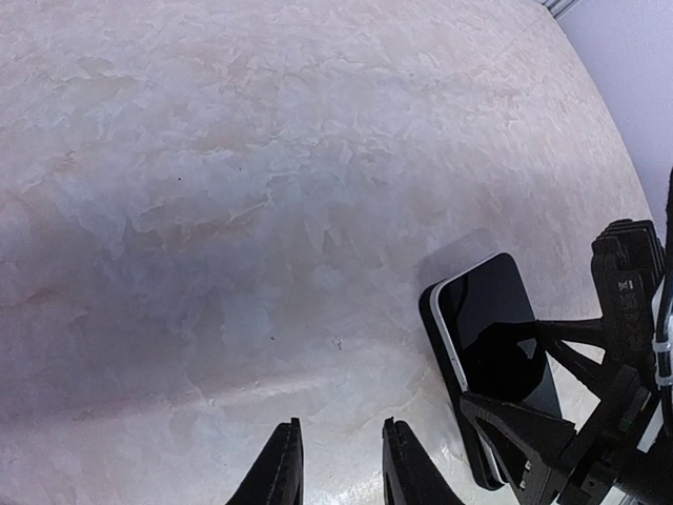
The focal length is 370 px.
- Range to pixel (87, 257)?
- About 159 mm
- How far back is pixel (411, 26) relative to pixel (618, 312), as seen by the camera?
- About 187 mm
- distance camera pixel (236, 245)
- About 191 mm
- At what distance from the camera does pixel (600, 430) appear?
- About 117 mm
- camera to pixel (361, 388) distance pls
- About 196 mm
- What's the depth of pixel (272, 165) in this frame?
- About 211 mm
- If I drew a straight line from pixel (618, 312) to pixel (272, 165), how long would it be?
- About 190 mm
